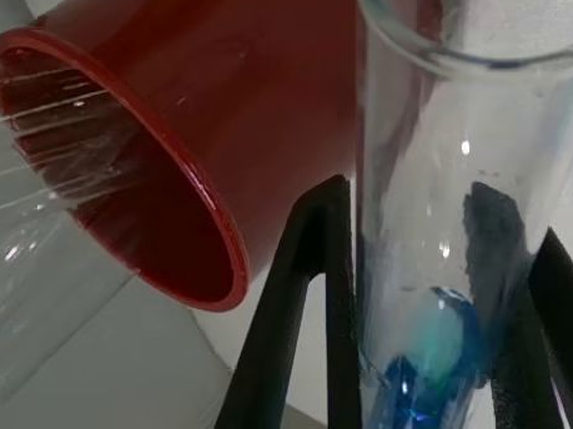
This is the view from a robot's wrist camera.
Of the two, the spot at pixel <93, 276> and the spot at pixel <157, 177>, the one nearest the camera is the spot at pixel <157, 177>.
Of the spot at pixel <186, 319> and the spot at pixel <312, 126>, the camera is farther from the spot at pixel <186, 319>.
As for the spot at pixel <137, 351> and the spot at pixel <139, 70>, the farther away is the spot at pixel <137, 351>.
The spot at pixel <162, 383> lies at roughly 52.1 cm from the camera.
